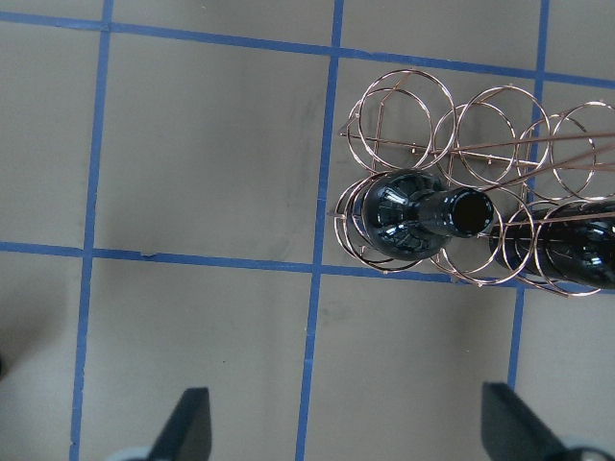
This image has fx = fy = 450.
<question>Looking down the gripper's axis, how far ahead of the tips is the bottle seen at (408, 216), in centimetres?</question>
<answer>15.9 centimetres in the pointing direction.</answer>
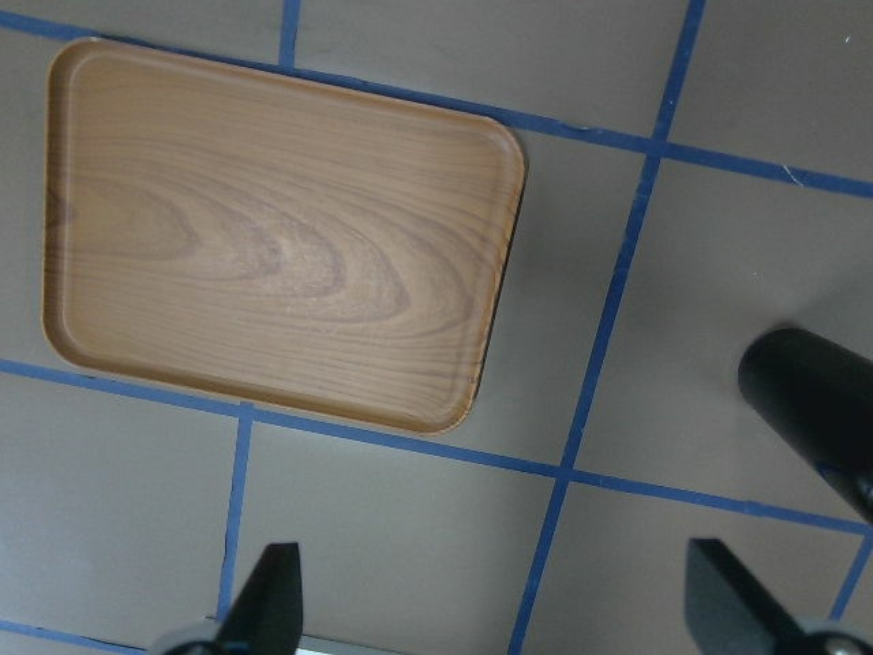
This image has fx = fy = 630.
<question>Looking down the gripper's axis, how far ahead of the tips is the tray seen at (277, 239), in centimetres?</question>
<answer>28.5 centimetres in the pointing direction.</answer>
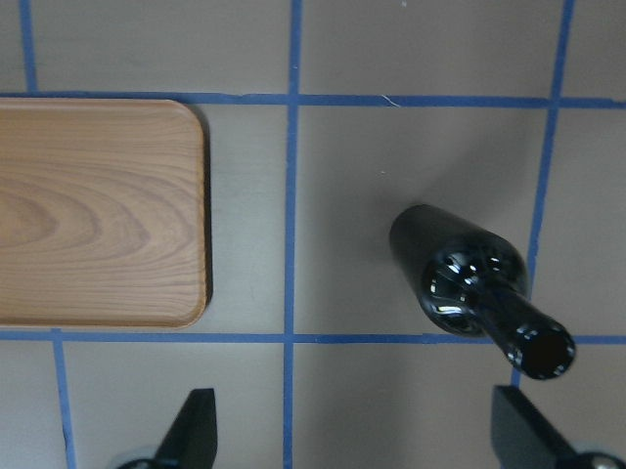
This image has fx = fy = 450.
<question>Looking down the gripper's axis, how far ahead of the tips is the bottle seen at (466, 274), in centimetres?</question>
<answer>12.8 centimetres in the pointing direction.</answer>
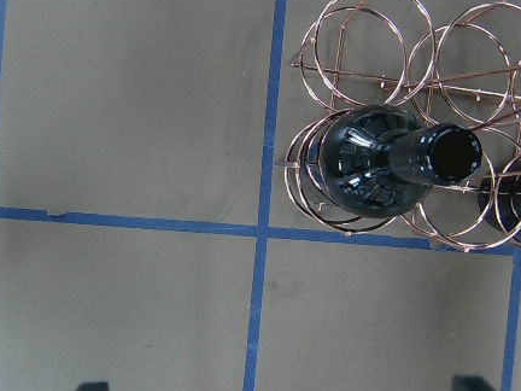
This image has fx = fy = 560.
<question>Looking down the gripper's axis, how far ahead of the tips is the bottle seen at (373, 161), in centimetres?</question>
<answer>16.8 centimetres in the pointing direction.</answer>
